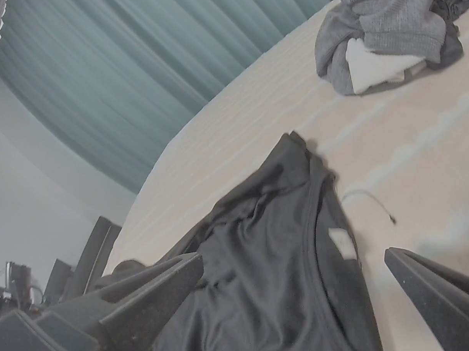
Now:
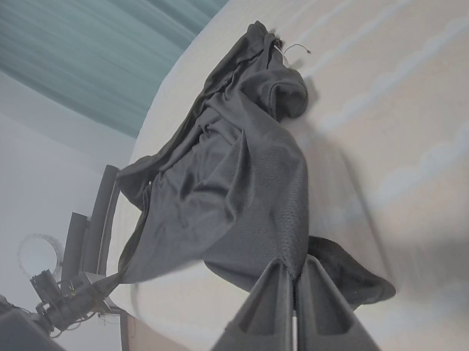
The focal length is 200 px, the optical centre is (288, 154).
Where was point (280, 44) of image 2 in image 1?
[334, 179]
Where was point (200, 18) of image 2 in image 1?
[212, 83]
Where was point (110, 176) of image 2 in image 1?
[101, 229]
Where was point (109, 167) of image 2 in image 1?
[101, 219]
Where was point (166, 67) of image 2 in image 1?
[173, 128]
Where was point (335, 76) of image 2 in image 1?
hidden
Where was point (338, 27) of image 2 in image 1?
[438, 180]
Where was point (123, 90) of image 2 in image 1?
[127, 143]
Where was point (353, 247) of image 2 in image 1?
out of view
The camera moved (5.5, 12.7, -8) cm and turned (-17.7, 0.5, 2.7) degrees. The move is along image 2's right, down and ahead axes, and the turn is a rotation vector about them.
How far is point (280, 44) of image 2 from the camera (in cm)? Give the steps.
Same point in image 1: (334, 179)
Lens distortion: too large to triangulate
Depth ≈ 27.3 cm
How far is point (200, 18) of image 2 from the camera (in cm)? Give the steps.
Same point in image 1: (212, 83)
Lens distortion: too large to triangulate
Depth ≈ 128.7 cm
